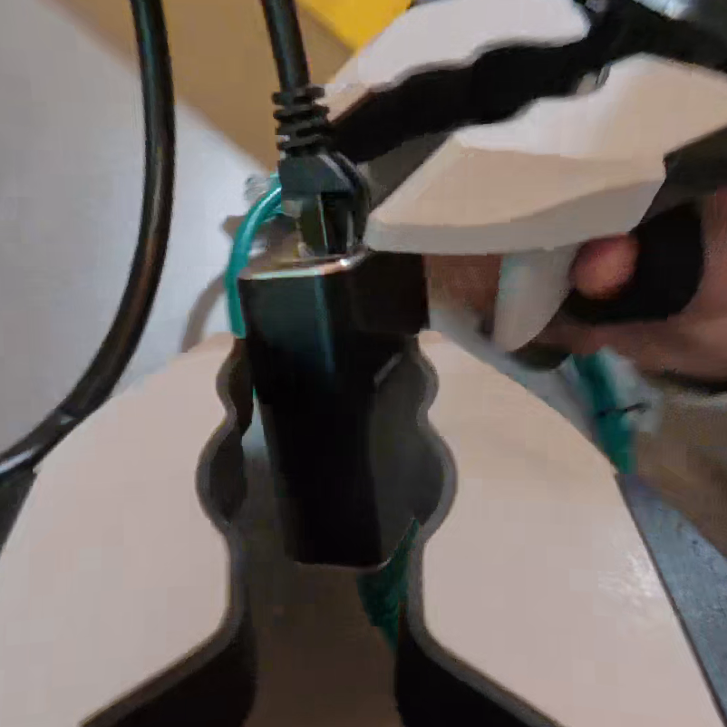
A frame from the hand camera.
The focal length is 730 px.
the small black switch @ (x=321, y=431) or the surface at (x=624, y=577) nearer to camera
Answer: The surface at (x=624, y=577).
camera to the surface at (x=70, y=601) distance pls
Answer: 7.4 cm.
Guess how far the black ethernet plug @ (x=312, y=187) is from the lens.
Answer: 12.7 cm.
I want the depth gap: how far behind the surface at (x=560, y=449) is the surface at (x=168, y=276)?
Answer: 12.5 cm.
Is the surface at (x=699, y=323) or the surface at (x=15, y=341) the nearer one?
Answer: The surface at (x=15, y=341).
